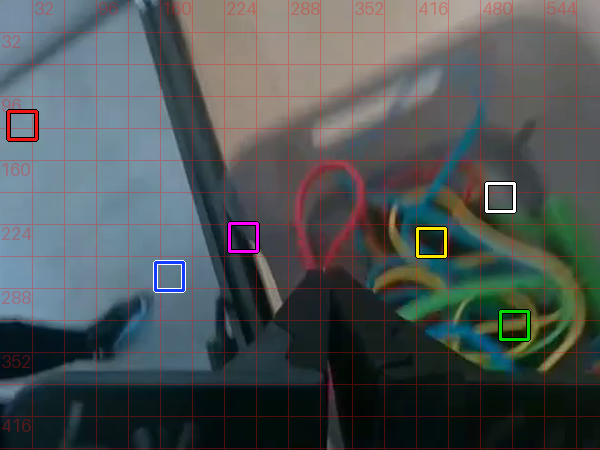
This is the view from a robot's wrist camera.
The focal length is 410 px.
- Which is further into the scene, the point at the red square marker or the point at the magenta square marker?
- the point at the red square marker
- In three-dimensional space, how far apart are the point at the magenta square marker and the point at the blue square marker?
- around 0.056 m
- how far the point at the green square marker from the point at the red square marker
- around 0.365 m
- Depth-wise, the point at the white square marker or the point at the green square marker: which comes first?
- the point at the green square marker
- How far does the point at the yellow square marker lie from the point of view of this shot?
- around 0.177 m
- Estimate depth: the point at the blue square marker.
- around 0.253 m
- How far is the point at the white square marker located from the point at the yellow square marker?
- around 0.054 m
